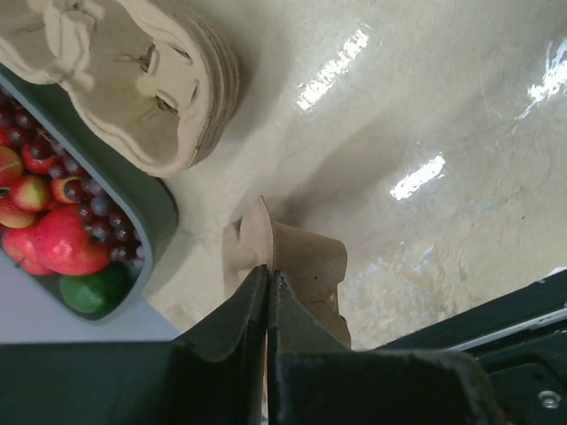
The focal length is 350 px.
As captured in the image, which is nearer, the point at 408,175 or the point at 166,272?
the point at 408,175

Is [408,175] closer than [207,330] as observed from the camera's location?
No

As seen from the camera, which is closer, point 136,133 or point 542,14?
point 542,14

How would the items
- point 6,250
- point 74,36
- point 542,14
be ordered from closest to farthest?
point 542,14, point 74,36, point 6,250

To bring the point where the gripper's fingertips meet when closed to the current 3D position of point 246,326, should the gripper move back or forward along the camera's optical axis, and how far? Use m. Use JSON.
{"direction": "back", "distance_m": 0.066}

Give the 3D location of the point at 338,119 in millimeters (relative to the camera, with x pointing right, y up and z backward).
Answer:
(35, 67, -242)

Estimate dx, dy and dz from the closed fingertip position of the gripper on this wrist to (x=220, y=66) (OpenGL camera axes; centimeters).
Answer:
(-3.1, 10.9, -4.8)

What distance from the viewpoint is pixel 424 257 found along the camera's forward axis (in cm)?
26.7

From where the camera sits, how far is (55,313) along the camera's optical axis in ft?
1.417

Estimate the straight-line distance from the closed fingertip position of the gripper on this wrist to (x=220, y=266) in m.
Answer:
0.236

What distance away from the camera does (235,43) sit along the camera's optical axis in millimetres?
245

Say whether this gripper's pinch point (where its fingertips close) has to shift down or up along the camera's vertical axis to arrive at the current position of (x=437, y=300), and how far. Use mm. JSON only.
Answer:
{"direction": "down", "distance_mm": 46}

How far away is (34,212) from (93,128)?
0.661 feet

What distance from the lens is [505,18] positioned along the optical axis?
0.180m

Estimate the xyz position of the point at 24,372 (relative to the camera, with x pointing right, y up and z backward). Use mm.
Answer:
(-24, -14, -31)

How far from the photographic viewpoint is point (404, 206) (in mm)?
254

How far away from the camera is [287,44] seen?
231mm

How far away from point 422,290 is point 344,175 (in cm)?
11.6

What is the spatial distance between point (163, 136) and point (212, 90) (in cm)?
7.0

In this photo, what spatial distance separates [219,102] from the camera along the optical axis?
0.204 metres

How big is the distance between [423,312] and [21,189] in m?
0.404

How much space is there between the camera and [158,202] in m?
0.322

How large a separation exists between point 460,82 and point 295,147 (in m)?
0.119

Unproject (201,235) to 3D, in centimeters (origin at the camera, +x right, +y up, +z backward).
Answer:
(-9.1, -2.1, -35.9)

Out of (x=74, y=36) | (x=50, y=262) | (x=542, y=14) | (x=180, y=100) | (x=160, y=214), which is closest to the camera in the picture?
(x=542, y=14)

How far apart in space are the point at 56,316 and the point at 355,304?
1.231ft

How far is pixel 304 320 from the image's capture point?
8.6 centimetres
